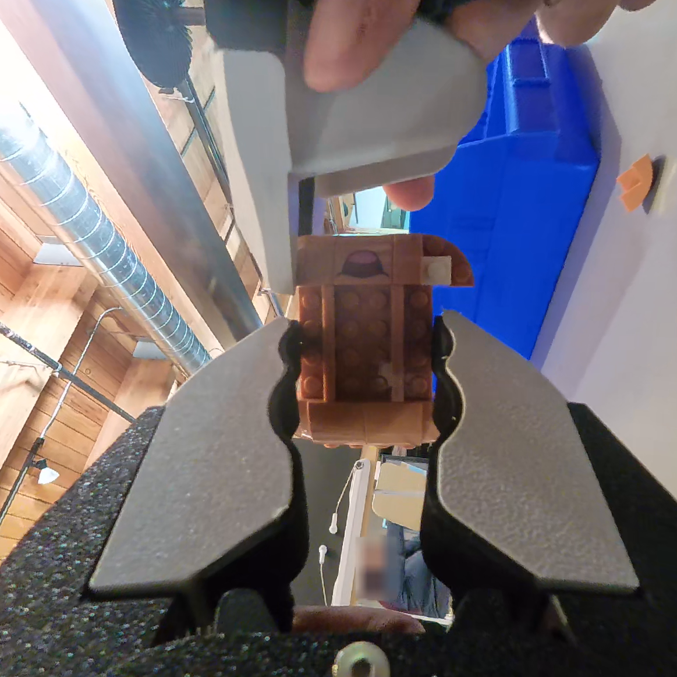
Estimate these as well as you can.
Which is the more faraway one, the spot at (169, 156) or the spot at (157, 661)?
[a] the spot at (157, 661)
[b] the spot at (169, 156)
[b]

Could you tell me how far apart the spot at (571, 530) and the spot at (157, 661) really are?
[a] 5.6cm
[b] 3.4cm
[a]

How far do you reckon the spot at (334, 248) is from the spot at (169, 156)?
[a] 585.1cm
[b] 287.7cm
[b]

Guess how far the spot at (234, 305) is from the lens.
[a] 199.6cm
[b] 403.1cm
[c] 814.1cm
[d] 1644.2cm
[b]

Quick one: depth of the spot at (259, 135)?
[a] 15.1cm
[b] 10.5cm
[b]

